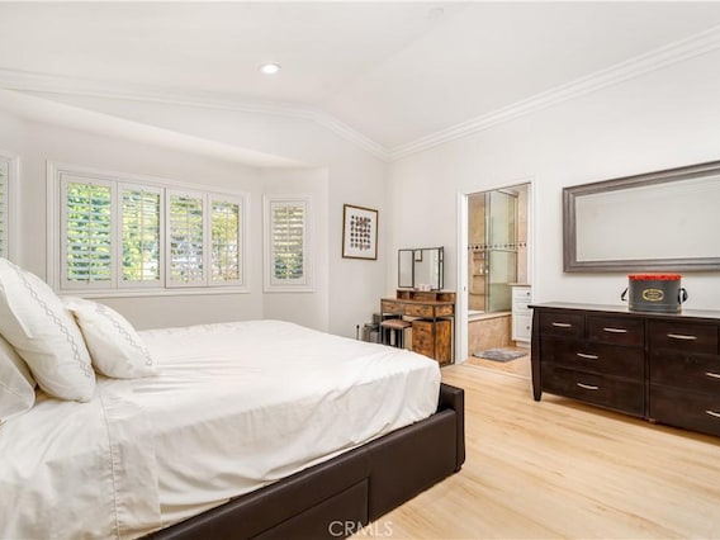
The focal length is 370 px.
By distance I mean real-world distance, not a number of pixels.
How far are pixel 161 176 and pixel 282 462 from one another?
3517 millimetres

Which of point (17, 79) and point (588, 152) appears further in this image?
point (588, 152)

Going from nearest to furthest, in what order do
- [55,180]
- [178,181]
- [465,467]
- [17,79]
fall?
[465,467]
[17,79]
[55,180]
[178,181]

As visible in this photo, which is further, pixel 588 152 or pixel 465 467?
pixel 588 152

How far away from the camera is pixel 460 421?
2.01 metres

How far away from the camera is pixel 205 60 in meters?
2.99

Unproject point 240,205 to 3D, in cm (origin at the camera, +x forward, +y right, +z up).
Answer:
(448, -144, 77)

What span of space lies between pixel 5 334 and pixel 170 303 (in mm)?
2931

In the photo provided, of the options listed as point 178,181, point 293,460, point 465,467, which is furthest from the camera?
point 178,181

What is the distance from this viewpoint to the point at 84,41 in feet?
8.44

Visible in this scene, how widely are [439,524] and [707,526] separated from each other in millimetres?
1183

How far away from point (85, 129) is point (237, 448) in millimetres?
3524

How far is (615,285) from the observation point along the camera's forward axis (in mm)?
3179

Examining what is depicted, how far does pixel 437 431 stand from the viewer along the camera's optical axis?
74.1 inches

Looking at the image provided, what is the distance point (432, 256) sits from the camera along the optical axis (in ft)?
15.1

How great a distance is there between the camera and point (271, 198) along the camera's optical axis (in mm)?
4633

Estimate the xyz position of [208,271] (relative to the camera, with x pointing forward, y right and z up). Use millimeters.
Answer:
(4227, -1720, -21)

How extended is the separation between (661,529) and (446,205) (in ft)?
11.5

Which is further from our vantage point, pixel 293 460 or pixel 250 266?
pixel 250 266

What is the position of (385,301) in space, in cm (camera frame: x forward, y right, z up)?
(488, 34, -41)

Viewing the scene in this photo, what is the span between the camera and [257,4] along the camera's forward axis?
2.44 meters

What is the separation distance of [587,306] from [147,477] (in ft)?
10.7

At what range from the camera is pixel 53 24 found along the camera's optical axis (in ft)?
7.83
